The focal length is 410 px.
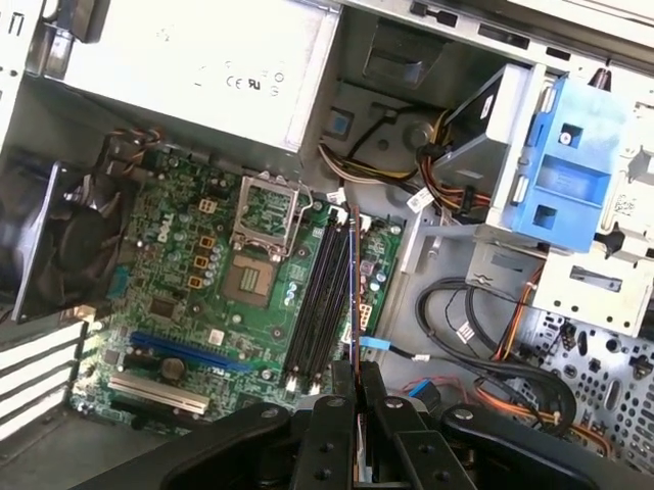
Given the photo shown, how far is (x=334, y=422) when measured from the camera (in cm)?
10.0

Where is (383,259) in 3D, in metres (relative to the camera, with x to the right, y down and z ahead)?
(0.050, 0.009, 0.359)

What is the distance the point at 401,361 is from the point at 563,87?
26.0 cm

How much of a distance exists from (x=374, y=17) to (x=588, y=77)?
0.115 meters

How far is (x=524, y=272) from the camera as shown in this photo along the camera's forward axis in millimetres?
319

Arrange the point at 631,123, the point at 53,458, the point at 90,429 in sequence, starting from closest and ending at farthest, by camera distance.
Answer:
the point at 631,123
the point at 53,458
the point at 90,429

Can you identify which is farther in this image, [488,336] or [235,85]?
[488,336]

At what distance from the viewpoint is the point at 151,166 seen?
1.157 feet

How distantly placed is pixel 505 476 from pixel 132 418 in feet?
1.165

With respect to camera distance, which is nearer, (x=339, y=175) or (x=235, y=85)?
(x=235, y=85)

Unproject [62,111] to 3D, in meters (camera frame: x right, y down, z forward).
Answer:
(-0.157, -0.081, 0.236)

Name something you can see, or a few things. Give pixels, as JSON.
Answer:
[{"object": "ram", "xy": [355, 296]}]

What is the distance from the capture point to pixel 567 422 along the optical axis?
0.931ft

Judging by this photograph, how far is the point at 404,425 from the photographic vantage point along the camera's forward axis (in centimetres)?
10.2

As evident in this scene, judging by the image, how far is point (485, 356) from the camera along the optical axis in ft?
1.191

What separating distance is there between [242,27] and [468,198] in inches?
8.54

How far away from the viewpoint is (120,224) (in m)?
0.299

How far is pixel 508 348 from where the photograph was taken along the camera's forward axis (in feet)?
1.053
